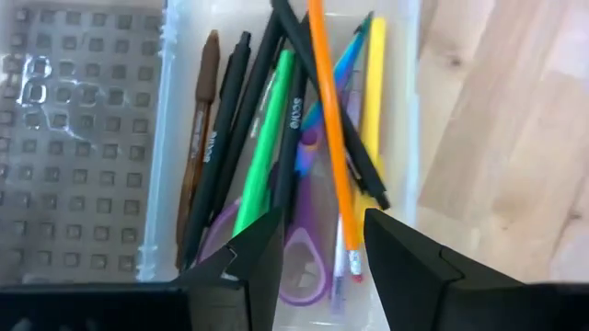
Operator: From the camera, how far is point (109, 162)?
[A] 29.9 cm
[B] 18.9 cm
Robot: B
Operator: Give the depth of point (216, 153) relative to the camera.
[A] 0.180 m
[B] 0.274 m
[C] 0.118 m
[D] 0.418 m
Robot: A
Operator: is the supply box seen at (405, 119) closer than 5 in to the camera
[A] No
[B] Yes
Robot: A
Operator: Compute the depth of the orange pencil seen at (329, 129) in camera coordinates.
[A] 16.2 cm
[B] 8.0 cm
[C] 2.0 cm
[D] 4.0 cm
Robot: A
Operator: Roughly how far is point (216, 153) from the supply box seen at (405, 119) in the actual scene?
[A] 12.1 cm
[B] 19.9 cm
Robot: A
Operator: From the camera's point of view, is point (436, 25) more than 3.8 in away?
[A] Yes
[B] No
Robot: A
